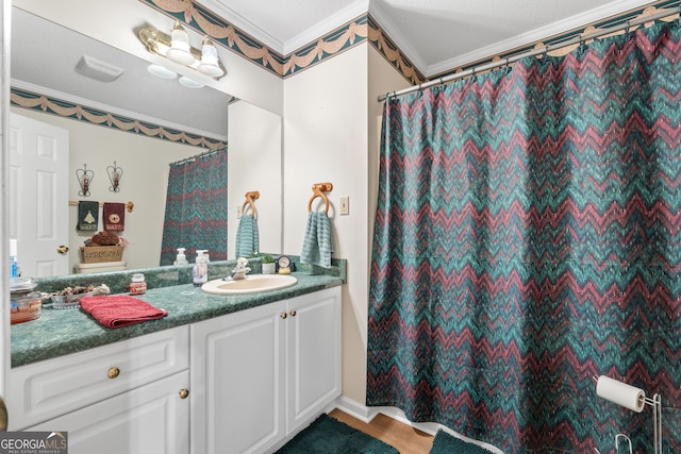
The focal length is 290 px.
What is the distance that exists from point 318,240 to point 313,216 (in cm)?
17

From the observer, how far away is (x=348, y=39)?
187cm

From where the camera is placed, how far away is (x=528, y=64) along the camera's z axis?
1.43 meters

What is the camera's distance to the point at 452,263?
1.64 metres

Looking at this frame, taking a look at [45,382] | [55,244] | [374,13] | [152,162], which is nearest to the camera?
[45,382]

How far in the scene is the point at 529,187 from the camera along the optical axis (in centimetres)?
142

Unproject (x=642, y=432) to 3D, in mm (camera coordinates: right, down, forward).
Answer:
(1267, 863, 1227)

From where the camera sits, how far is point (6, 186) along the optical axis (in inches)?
18.1

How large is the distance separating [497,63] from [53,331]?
210 cm

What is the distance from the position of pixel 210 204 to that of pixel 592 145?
205cm

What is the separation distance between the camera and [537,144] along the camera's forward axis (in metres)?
1.43

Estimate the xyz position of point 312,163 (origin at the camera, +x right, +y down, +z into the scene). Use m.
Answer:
(-0.20, -0.45, 2.05)

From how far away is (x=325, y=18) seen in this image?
1.93 m

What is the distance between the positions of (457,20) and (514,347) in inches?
79.5

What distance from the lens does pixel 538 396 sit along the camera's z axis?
1425mm

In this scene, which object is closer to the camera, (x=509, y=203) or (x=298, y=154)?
(x=509, y=203)

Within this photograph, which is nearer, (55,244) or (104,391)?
(104,391)

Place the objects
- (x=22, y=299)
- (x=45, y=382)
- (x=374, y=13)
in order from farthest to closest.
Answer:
(x=374, y=13), (x=22, y=299), (x=45, y=382)

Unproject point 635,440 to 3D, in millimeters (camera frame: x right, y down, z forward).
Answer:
(1249, 905, 1235)

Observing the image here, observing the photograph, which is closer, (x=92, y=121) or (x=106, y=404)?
(x=106, y=404)

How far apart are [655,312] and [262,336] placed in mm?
1695

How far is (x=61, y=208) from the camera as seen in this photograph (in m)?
1.24

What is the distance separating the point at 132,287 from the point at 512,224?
6.09ft
